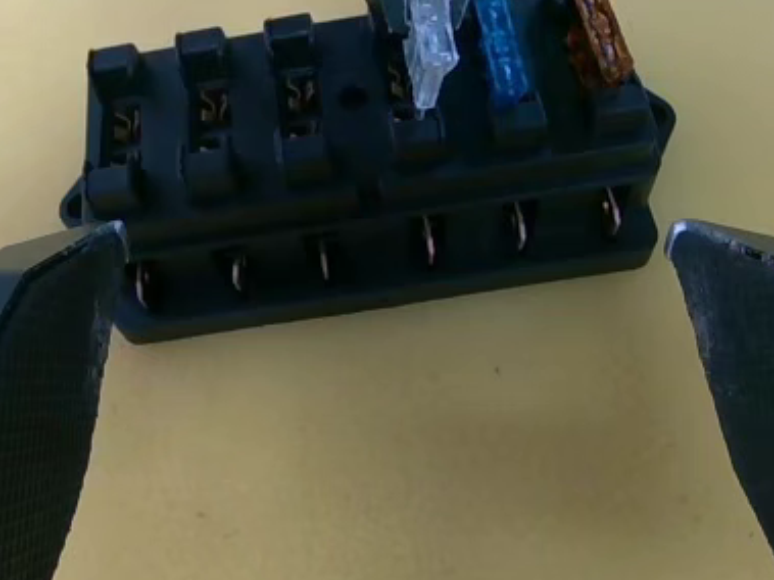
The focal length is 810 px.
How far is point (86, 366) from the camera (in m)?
0.088
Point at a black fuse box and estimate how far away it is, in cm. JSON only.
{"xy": [270, 166], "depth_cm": 12.5}
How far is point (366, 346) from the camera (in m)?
0.138
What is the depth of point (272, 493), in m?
0.127
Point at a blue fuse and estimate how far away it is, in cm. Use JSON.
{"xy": [507, 64], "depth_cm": 12.2}
